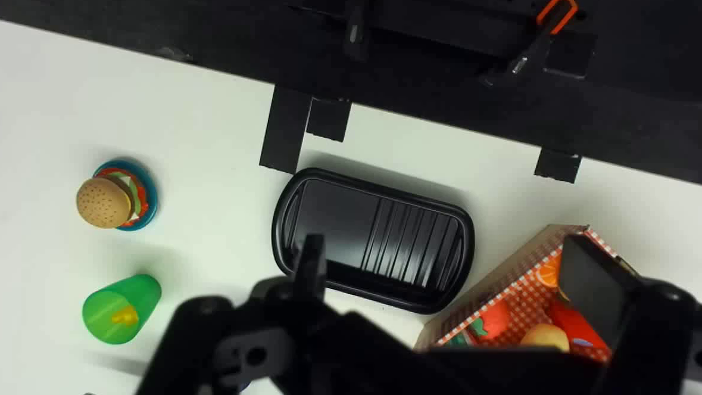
How far is pixel (522, 273) from where the picture was taken? [centimetres] Format: JSON
Answer:
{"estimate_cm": 48.4}
quick check: pixel (225, 106) or pixel (568, 39) closer to cam? Format: JSON
Answer:
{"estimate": "pixel (568, 39)"}
Depth of pixel (161, 328) from the viewer? [centimetres] Format: JSON
Answer:
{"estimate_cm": 66.9}
